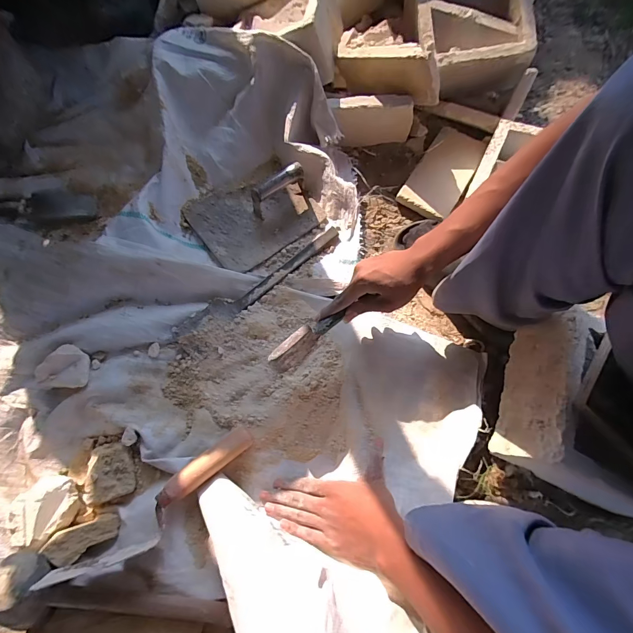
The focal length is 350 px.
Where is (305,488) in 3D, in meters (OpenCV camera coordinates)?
(-0.015, 0.239, 0.479)

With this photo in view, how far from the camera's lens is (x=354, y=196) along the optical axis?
0.62 meters

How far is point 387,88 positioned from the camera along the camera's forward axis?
24.78 inches

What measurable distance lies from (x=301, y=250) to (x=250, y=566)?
0.45 m

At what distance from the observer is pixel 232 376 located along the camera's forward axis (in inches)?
21.48

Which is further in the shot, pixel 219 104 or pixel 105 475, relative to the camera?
pixel 219 104

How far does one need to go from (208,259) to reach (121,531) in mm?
412

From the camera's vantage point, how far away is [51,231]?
0.59m

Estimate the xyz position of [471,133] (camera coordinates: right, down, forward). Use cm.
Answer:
(30.6, -35.9, 68.0)

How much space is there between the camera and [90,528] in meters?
0.45

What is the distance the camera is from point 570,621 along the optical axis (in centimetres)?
18.6

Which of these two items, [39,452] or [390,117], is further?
[390,117]

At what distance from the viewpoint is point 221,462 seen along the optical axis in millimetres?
462

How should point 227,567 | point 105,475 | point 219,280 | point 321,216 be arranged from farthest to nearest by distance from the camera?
point 321,216 > point 219,280 > point 105,475 > point 227,567

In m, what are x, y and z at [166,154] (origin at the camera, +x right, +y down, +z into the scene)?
(-0.253, -0.274, 0.583)

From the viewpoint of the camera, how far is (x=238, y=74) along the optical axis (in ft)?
2.00

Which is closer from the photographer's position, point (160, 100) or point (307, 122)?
point (160, 100)

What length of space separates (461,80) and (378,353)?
0.54 meters

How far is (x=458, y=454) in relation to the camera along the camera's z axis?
1.492ft

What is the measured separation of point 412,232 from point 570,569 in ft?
1.63

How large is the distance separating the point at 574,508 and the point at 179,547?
529 mm

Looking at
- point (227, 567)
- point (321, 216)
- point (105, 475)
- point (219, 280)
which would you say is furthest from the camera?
point (321, 216)

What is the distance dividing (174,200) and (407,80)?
45.1cm
